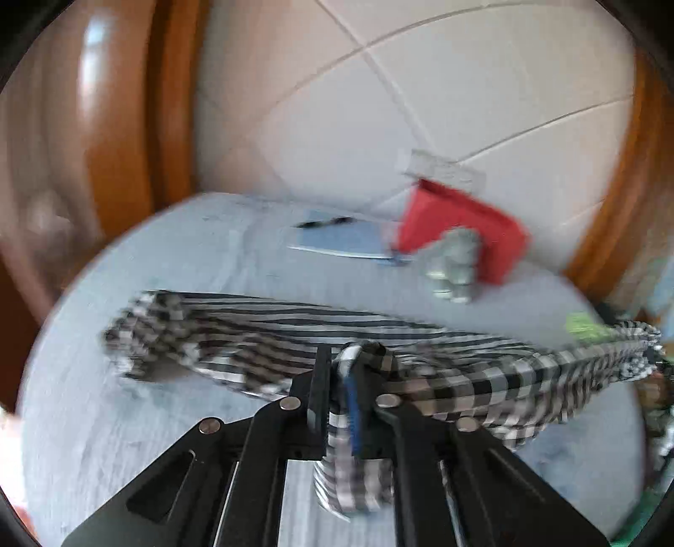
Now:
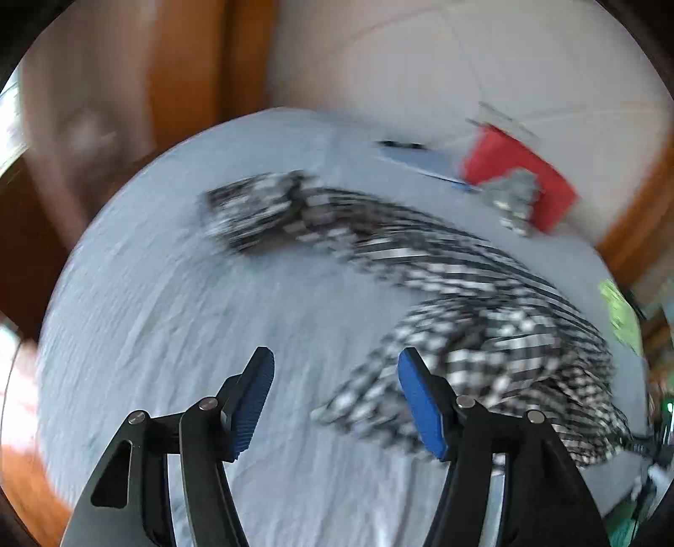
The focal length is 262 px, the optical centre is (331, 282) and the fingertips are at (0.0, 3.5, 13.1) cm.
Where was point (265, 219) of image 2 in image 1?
[147, 342]
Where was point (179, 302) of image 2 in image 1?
[105, 434]
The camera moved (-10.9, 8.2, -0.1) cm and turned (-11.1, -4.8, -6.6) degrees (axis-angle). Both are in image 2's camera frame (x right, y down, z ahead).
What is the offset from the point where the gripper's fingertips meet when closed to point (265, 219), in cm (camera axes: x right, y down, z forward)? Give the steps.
Same point in image 1: (147, 342)
Lens distortion: too large to triangulate
Estimated depth ≈ 27.6 cm
Right of the camera ≈ -7.3 cm
Down from the camera ≈ -7.0 cm
Offset = (right, down, depth) - fingertips = (-7.3, -7.0, 27.6) - (0.0, 3.5, 13.1) = (-7.3, -10.5, 14.5) cm
Is that point where the fingertips would close? no
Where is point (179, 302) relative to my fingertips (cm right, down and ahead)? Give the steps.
Same point in image 1: (105, 434)
Lens distortion: too large to triangulate
Estimated depth ≈ 22.9 cm
Right of the camera ≈ -15.2 cm
Down from the camera ≈ 2.0 cm
Offset = (right, down, depth) - fingertips = (-15.2, 2.0, 22.9) - (0.0, 3.5, 13.1) = (-15.2, -1.5, 9.8) cm
Is that point where the fingertips would close? no
